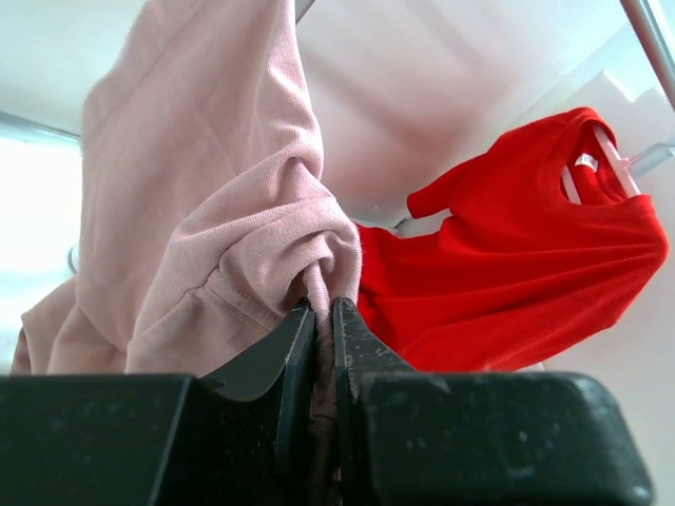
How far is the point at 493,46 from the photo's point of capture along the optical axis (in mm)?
604

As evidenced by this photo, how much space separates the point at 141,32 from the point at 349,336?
0.187m

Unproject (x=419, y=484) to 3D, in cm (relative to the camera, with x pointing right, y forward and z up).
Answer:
(0.6, 2.9, -1.6)

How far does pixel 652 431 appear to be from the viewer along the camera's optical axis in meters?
0.590

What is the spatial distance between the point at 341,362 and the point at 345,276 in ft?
0.193

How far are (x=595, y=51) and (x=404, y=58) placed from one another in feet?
1.213

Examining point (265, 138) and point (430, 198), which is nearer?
point (265, 138)

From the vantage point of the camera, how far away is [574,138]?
0.568m

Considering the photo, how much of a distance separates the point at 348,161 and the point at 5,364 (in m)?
0.536

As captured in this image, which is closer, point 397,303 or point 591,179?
point 591,179

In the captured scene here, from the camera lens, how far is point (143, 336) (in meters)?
0.154

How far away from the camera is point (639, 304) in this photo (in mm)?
617

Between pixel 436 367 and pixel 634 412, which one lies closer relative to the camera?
pixel 436 367

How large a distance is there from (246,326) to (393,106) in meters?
0.568

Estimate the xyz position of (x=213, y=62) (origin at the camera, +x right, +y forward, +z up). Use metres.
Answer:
(-0.055, 0.178, 0.085)

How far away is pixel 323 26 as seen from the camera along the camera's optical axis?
0.489 metres

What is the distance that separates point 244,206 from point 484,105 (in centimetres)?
67.5

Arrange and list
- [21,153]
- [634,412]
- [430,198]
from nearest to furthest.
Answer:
[21,153], [634,412], [430,198]

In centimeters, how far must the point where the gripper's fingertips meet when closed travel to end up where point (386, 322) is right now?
51.1

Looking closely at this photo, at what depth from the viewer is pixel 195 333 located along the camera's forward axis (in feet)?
0.505

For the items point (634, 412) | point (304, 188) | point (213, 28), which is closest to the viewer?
point (304, 188)

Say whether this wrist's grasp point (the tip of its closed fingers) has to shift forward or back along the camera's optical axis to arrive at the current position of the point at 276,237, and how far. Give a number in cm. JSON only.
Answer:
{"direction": "back", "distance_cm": 1.9}

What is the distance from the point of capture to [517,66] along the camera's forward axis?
2.156 ft

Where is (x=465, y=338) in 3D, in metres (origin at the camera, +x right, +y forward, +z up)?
(0.152, 0.502, -0.097)

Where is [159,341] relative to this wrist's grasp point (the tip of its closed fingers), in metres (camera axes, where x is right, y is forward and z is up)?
(-0.062, 0.005, -0.015)

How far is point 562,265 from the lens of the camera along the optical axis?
1.528ft

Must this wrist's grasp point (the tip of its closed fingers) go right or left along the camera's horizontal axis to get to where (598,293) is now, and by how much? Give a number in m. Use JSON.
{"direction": "right", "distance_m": 0.272}
